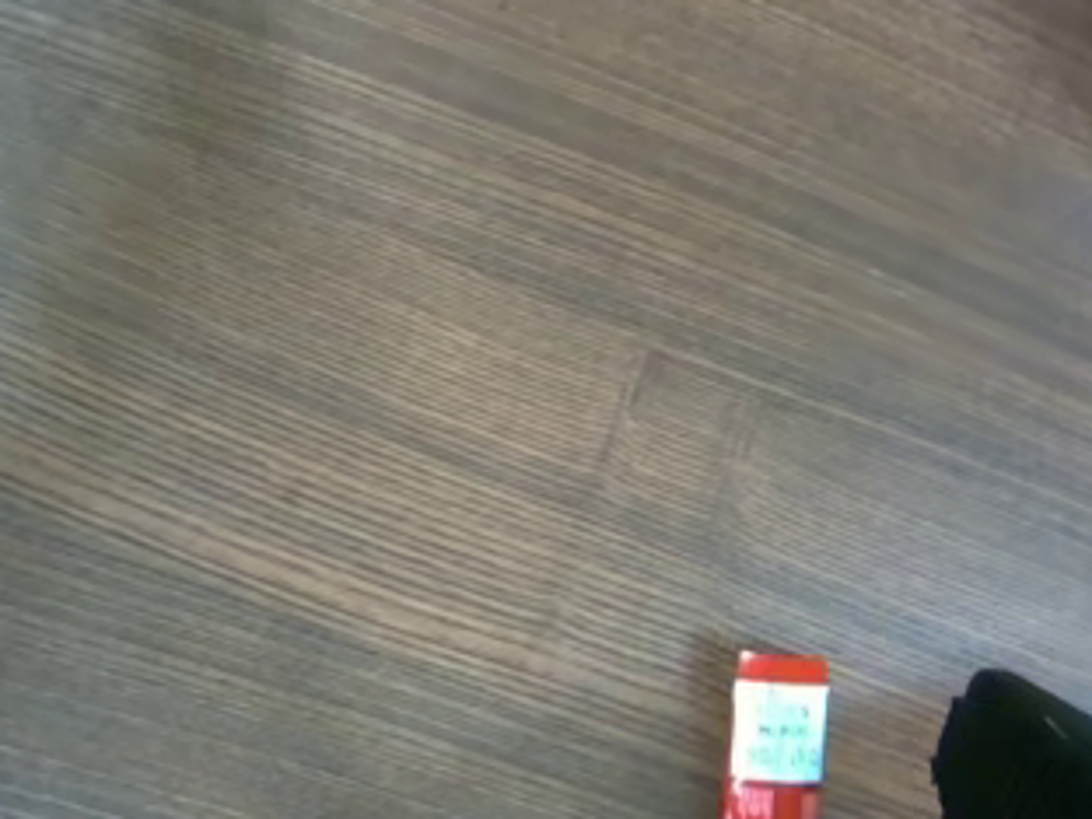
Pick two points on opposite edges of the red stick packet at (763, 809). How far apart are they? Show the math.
True size ≈ 2.7 cm
Endpoints: (722, 805), (816, 816)
Apparent size = sqrt((816 - 722)^2 + (816 - 805)^2) = 95 px
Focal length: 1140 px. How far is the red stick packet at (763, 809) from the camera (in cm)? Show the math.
Distance = focal length * true size / apparent size = 1140 * 2.7 / 95 = 32.4 cm
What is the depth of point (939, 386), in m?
0.334
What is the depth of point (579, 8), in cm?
32.9
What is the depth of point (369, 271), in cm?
30.7
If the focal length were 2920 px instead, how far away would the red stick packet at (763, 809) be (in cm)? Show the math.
Distance = focal length * true size / apparent size = 2920 * 2.7 / 95 = 83.0 cm
